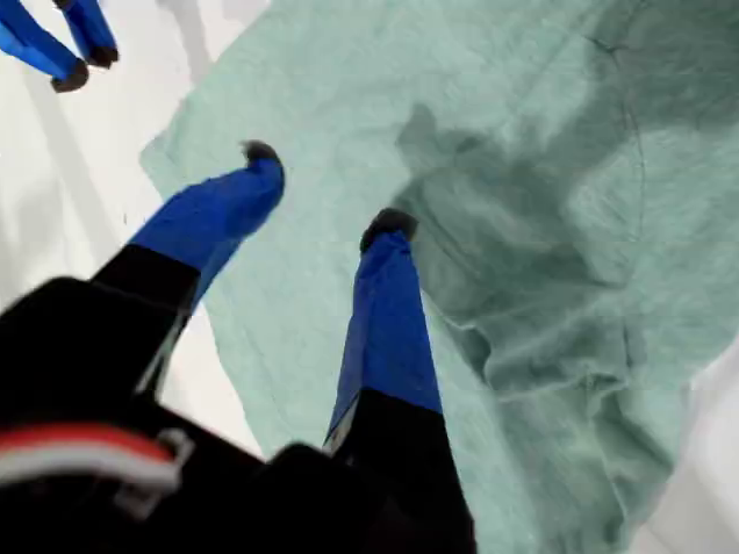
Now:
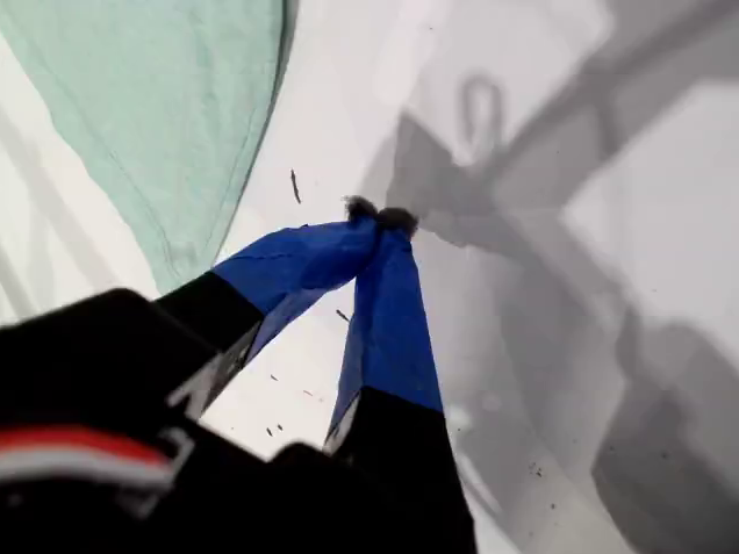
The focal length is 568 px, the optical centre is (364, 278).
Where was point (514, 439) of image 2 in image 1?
out of view
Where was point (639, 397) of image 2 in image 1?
out of view
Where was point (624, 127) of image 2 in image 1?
out of view
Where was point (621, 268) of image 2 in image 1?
out of view
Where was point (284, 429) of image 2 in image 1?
out of view
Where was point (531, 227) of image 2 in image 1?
out of view
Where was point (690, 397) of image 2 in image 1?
out of view
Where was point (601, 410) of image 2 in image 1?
out of view
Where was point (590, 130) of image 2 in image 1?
out of view
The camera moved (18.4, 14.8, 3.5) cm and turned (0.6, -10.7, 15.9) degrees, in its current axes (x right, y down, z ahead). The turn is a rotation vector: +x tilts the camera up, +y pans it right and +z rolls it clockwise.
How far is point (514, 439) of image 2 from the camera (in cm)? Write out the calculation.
Same point in image 1: out of view, so can't triangulate
Estimated depth ≈ 18.4 cm
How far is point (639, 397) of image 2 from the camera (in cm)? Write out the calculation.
Same point in image 1: out of view, so can't triangulate
Estimated depth ≈ 15.3 cm
